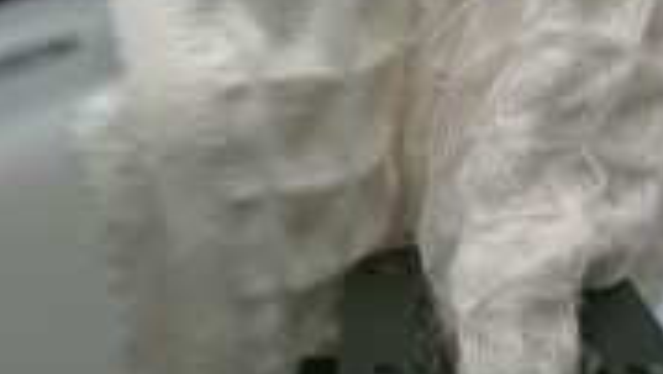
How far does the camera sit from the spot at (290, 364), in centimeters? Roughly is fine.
About 10 cm.
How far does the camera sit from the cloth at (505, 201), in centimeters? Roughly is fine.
About 9 cm.
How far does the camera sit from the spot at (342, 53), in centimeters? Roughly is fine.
About 9 cm.
